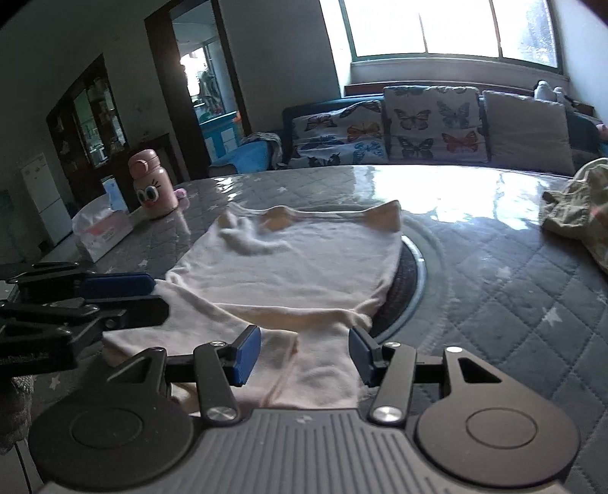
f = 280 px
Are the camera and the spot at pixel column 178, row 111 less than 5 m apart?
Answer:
Yes
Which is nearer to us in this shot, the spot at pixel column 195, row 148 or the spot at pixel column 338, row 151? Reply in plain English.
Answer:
From the camera's viewpoint, the closer of the spot at pixel column 195, row 148 and the spot at pixel column 338, row 151 is the spot at pixel column 338, row 151.
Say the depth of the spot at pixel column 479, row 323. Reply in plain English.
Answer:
Looking through the camera, the spot at pixel column 479, row 323 is about 0.20 m away.
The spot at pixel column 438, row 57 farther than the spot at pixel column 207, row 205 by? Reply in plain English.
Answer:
In this image, the spot at pixel column 438, row 57 is behind the spot at pixel column 207, row 205 by roughly 1.22 m.
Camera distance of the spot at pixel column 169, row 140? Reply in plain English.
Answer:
The camera depth at the spot at pixel column 169, row 140 is 2.35 m.
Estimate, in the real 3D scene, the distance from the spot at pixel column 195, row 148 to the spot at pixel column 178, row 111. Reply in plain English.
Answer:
In the real scene, the spot at pixel column 195, row 148 and the spot at pixel column 178, row 111 are separated by 0.44 m, point to point.
